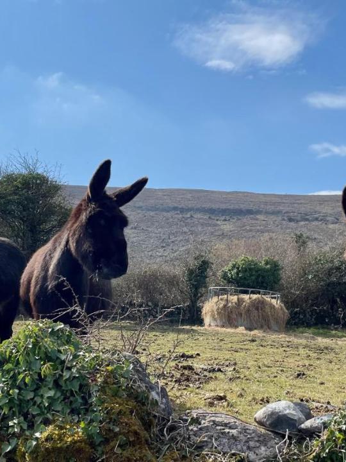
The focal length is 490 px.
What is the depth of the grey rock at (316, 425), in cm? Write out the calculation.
Edge pixels: (298, 428), (332, 420)
True span ~ 28.3 cm
Span in the image = sqrt((332 - 298)**2 + (428 - 420)**2) = 35 px
Distance from the camera = focal length * true span / span in the image = 490 * 28.3 / 35 = 396.2 cm
